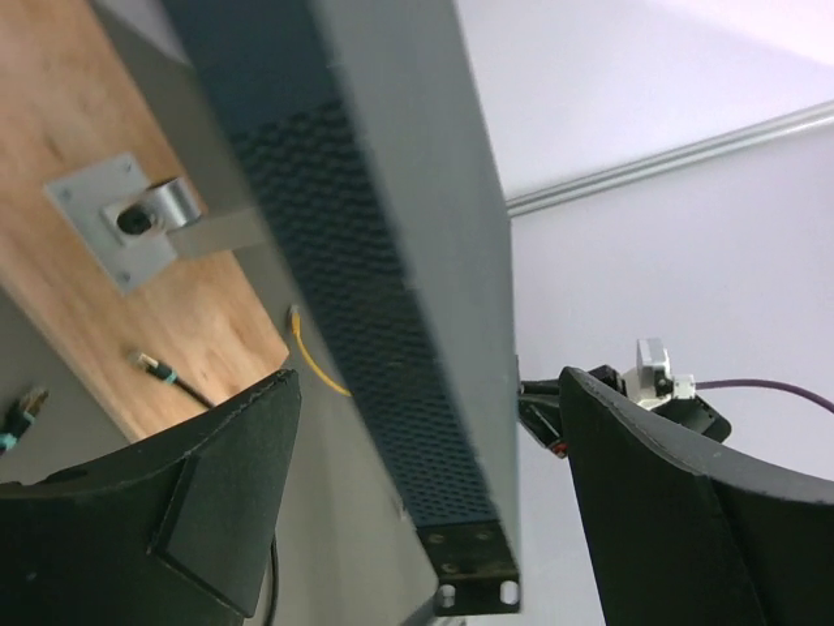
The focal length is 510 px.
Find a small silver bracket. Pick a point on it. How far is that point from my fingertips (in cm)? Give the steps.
Where the fingertips would meet: at (426, 379), depth ~ 14.9 cm
Small silver bracket: at (137, 224), depth ~ 40.1 cm
Forward = object depth - fingertip depth = 40.1 - 14.9 = 25.2 cm
Right of the fingertips ~ -22.8 cm
Down from the fingertips ~ -9.0 cm
Distance = sqrt(forward**2 + right**2 + down**2) = sqrt(25.2**2 + (-22.8)**2 + (-9.0)**2) = 35.2 cm
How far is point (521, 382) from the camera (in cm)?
55.8
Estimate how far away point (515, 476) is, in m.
0.29
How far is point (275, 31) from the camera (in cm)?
13.9
